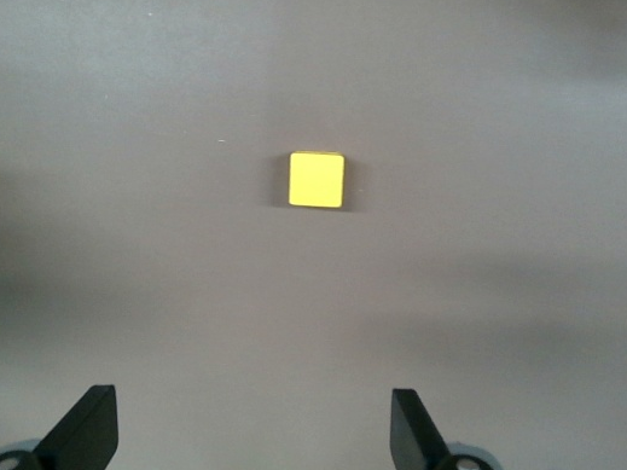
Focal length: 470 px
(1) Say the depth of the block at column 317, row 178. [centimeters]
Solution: The depth is 43.8 cm.
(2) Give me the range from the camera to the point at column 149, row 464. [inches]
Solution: It's 22.6 in away.
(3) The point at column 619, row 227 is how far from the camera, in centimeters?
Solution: Close to 48.7 cm.
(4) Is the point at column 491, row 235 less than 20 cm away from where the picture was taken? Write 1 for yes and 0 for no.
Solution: 0
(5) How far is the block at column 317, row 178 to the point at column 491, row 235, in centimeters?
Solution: Somewhere around 19.6 cm.
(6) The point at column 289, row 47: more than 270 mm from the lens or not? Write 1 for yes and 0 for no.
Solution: 1
